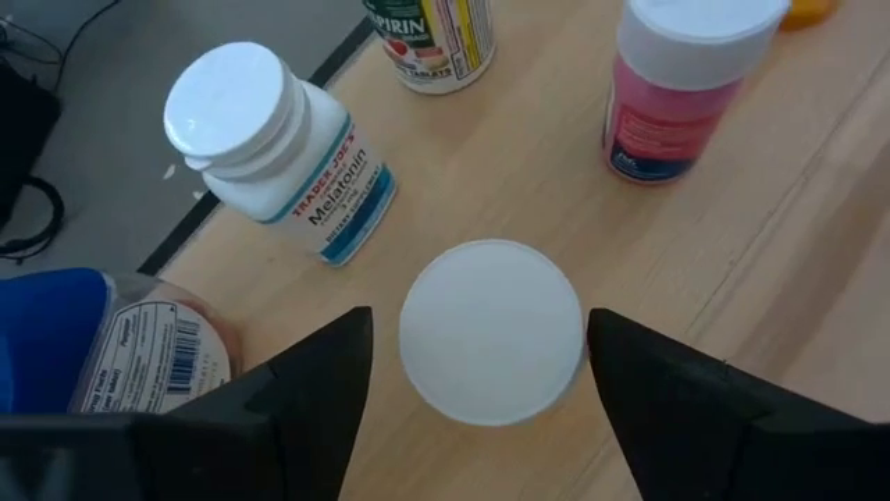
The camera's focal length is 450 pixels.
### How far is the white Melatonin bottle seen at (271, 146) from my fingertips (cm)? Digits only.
8.0

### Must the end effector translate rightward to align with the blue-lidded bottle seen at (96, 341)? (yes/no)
no

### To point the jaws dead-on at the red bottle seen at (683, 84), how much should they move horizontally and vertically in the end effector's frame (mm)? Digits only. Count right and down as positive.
(53, -57)

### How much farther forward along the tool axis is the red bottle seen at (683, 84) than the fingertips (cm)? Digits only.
3.2

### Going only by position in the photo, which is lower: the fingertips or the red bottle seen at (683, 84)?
the fingertips

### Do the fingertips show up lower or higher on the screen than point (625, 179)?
lower

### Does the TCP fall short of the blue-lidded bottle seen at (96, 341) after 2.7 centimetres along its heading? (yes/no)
no

